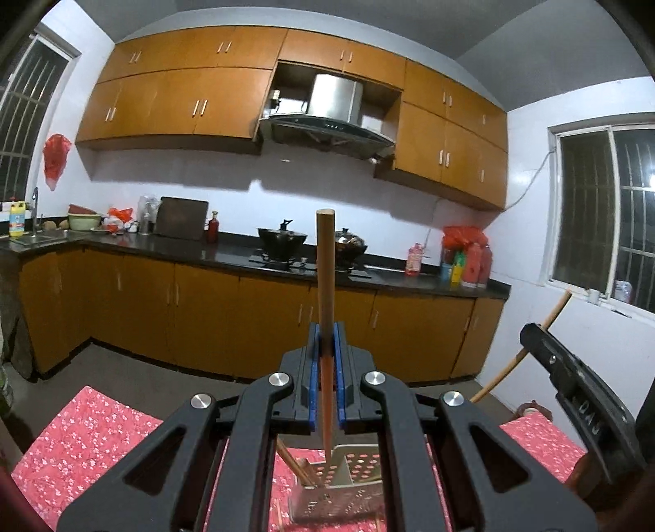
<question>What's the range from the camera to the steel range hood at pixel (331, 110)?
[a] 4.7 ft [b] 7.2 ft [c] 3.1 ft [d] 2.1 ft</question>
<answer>[a]</answer>
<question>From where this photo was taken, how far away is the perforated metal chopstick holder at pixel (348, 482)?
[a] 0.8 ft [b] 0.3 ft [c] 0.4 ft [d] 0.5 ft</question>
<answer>[a]</answer>
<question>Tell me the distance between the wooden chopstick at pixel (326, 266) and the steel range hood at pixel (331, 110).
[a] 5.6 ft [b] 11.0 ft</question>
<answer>[a]</answer>
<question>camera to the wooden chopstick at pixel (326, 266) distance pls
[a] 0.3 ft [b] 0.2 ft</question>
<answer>[a]</answer>
